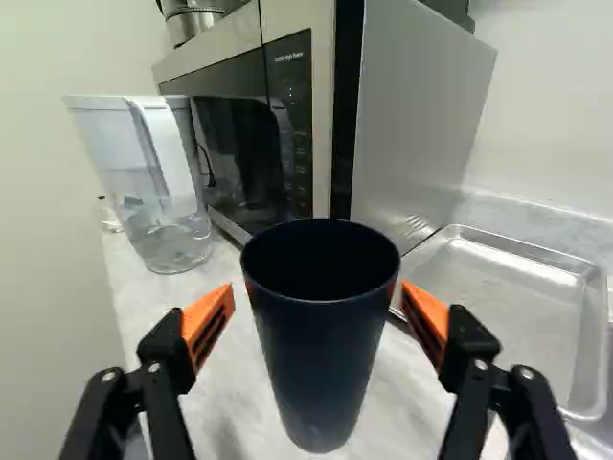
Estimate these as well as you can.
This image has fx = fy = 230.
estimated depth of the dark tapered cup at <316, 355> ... 11.1cm
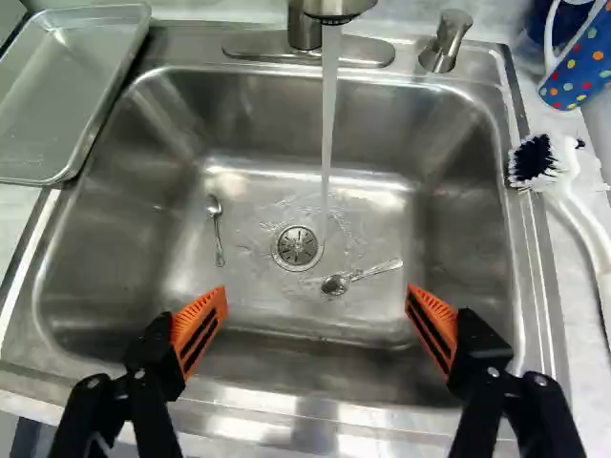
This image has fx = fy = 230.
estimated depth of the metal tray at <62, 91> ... 32.7cm
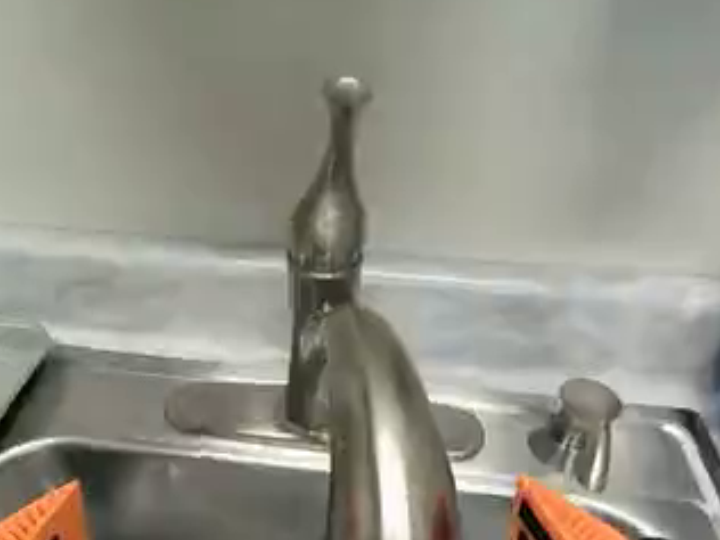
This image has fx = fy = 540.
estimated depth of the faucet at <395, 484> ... 17.3cm
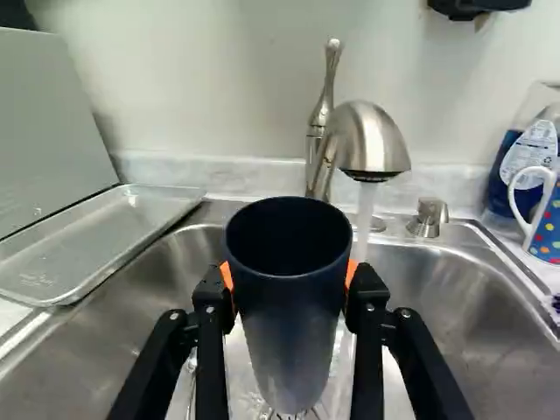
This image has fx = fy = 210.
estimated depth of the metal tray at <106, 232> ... 37.6cm
